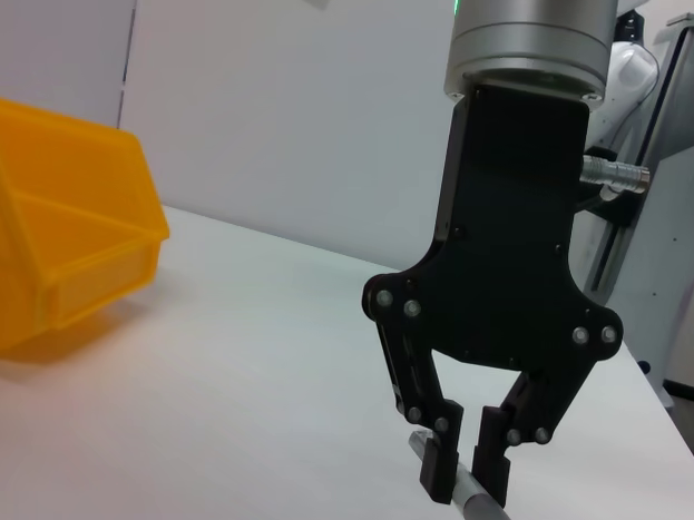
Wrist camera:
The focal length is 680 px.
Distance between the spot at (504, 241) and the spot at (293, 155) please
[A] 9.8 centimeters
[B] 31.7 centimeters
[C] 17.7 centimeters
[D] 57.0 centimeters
D

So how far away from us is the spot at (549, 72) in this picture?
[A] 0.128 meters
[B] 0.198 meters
B

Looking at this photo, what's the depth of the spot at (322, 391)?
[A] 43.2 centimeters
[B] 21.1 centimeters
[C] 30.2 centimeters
A

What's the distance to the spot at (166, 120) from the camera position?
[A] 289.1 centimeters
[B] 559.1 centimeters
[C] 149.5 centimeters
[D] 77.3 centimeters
D

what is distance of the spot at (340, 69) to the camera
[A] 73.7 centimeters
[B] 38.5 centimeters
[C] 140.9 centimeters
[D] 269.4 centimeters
A

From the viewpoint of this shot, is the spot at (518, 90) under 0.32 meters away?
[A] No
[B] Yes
B

